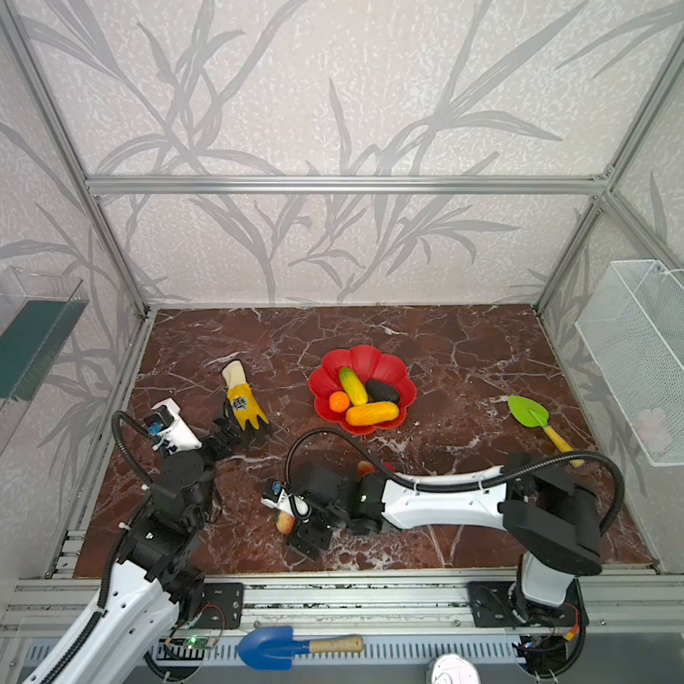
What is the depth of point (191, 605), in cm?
65.8
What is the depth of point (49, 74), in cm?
79.7
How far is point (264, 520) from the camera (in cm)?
85.4
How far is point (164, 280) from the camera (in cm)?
120.0
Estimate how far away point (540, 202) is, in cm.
103.1
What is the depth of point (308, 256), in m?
1.144
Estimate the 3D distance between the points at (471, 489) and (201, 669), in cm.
56.3
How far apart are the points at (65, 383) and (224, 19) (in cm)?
79.8
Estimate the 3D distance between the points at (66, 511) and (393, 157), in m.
1.058
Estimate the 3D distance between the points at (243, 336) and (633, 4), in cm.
105.1
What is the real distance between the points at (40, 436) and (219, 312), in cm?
54.1
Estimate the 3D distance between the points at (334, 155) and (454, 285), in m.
0.536
